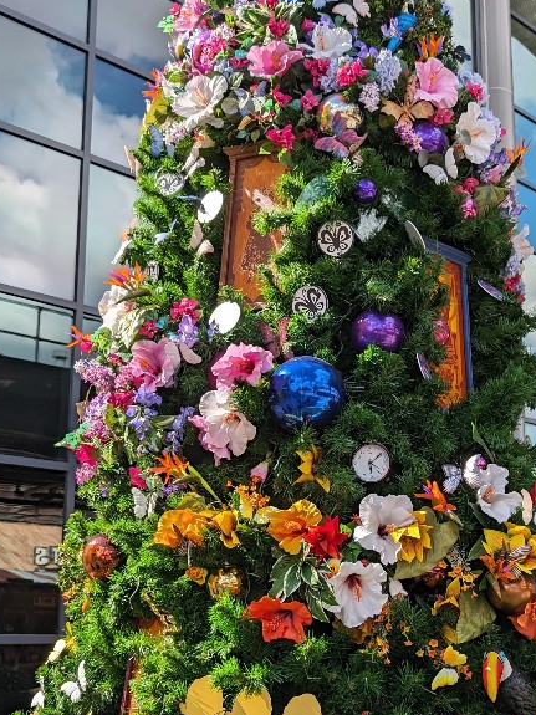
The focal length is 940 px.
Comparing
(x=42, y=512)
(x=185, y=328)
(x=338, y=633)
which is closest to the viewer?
(x=338, y=633)

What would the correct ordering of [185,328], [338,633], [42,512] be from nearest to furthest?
[338,633]
[185,328]
[42,512]

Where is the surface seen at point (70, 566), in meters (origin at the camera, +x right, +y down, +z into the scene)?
(-0.75, 0.79, 3.51)

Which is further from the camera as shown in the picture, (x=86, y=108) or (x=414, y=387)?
(x=86, y=108)

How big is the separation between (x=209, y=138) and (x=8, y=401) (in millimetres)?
4316

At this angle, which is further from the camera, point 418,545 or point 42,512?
point 42,512

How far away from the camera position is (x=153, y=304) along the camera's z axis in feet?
10.7

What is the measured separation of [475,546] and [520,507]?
0.21 m

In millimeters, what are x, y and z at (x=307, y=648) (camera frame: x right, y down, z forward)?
(108, 790, 2505)

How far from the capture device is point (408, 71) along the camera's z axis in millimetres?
3188

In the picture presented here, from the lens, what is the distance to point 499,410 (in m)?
3.00

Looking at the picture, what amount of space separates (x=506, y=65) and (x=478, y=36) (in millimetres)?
552

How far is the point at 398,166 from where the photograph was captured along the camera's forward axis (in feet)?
10.2

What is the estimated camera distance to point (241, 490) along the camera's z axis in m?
2.75

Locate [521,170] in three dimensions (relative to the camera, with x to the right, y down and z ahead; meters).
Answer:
(0.98, -0.72, 3.71)

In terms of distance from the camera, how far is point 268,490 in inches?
111

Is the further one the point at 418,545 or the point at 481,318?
the point at 481,318

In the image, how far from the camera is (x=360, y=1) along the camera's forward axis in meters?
3.23

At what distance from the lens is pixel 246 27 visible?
331 centimetres

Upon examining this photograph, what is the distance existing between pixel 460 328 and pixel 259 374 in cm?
76

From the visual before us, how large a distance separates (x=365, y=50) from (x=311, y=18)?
247mm

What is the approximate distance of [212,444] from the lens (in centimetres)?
281

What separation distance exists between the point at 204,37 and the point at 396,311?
1.30 metres
